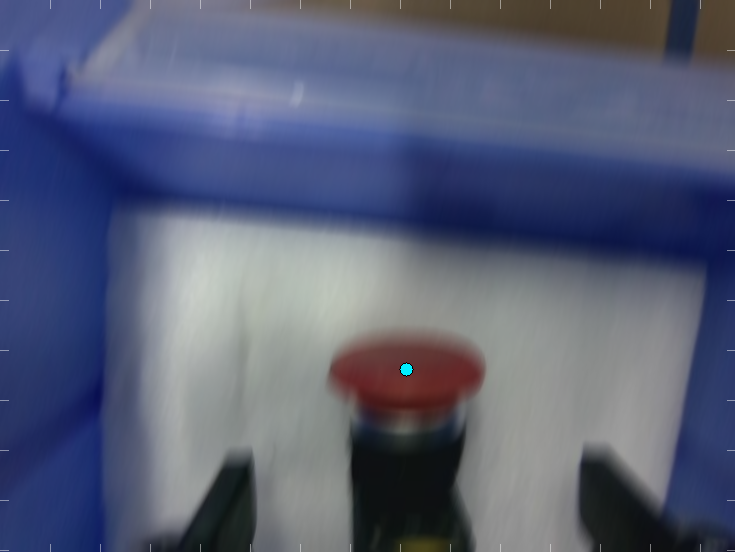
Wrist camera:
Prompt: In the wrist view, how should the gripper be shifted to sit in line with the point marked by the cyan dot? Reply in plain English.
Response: 0.1 inches left and 1.5 inches up to line up with the point marked by the cyan dot.

